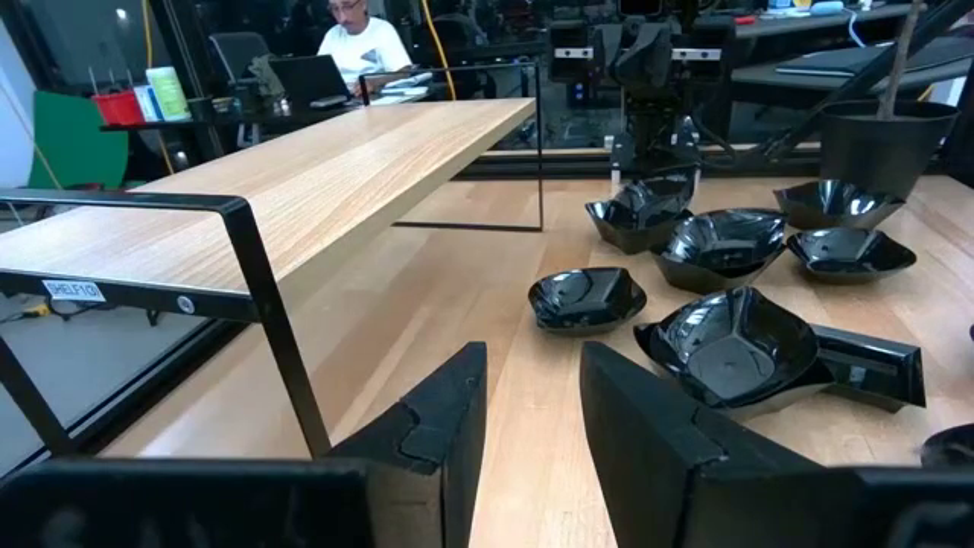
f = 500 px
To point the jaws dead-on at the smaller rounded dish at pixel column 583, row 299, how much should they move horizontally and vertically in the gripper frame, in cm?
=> 5.9 cm to the right, 8.9 cm down
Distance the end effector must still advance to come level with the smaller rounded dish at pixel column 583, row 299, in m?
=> About 0.255 m
